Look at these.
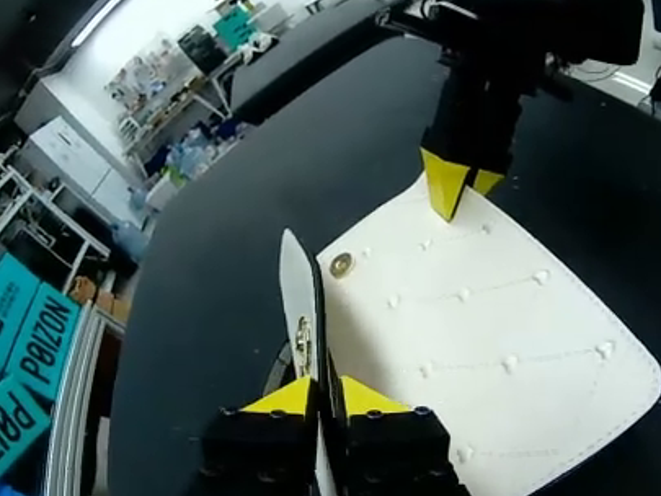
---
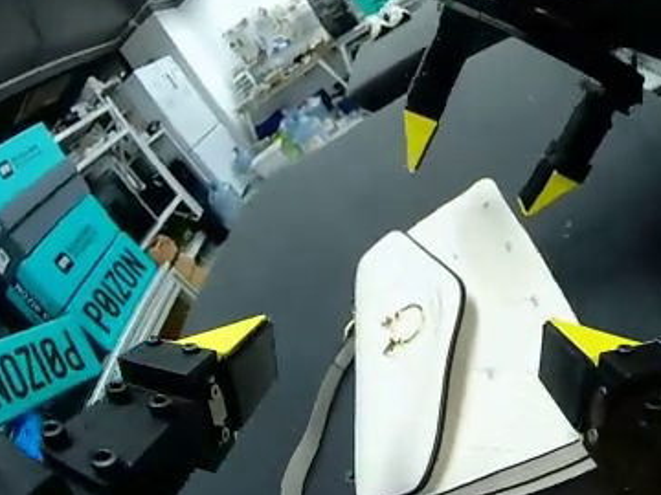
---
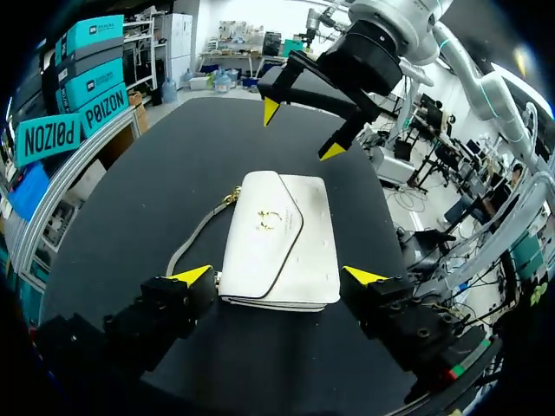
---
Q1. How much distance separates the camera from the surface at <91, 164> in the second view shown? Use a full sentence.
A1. The depth of the surface at <91, 164> in the second view shown is 10 feet.

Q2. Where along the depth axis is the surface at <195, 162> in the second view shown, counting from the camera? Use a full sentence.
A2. The surface at <195, 162> in the second view shown appears at a camera distance of 13 feet.

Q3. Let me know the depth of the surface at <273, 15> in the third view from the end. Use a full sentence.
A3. Looking through the camera, the surface at <273, 15> in the third view from the end is about 12 feet away.

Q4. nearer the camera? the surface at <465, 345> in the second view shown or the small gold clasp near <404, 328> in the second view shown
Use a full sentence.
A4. Between the surface at <465, 345> in the second view shown and the small gold clasp near <404, 328> in the second view shown, the one closer to the camera is the surface at <465, 345> in the second view shown.

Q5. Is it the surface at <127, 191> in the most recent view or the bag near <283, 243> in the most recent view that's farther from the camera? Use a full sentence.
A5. Of the surface at <127, 191> in the most recent view and the bag near <283, 243> in the most recent view, the camera is farther from the surface at <127, 191> in the most recent view.

